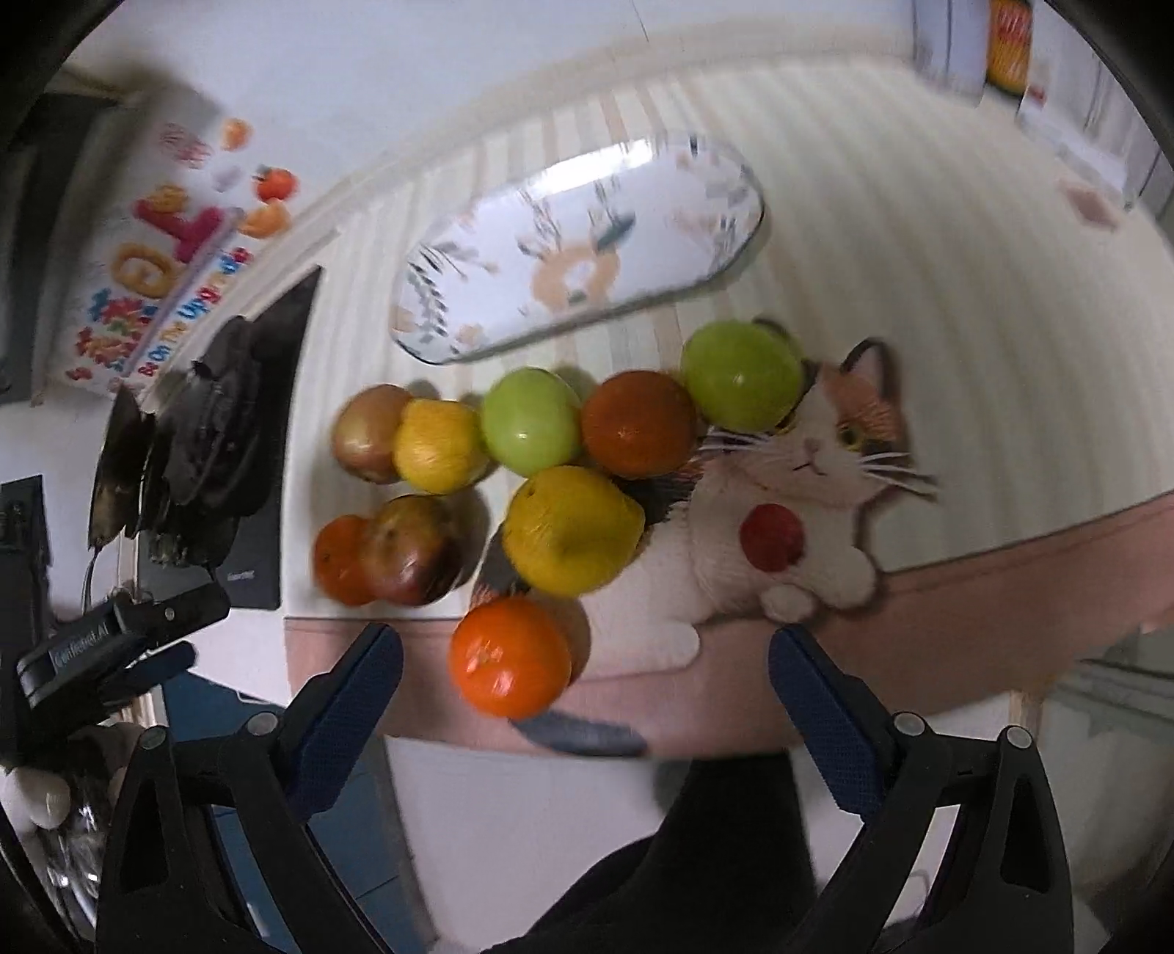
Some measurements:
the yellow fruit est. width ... 2.4 inches
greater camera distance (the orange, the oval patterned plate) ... the oval patterned plate
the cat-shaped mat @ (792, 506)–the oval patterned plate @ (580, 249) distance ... 8.5 inches
